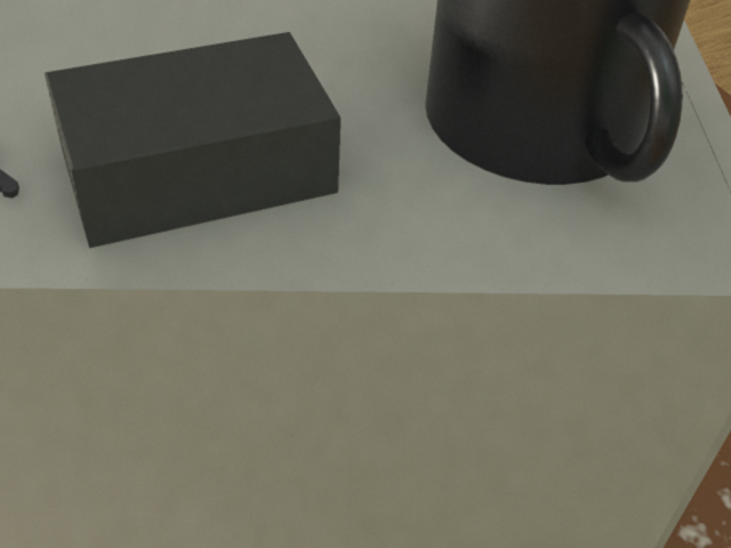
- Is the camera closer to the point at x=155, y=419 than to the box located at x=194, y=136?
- No
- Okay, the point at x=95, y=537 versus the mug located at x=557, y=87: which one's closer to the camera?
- The mug located at x=557, y=87
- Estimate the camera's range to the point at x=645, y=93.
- 343mm
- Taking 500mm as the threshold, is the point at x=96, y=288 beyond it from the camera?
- No
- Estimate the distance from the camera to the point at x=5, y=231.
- 329mm
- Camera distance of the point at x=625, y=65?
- 325mm
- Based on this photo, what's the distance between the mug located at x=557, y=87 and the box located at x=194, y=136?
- 125mm
